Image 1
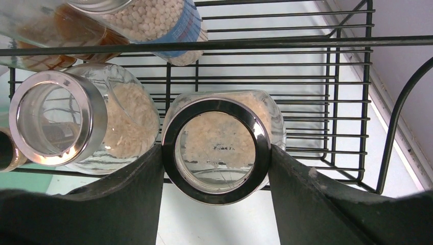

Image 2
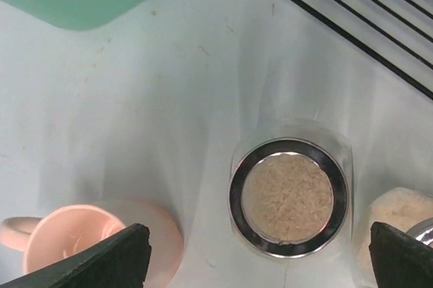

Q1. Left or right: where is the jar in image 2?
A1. right

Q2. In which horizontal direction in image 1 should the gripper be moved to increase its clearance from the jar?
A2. right

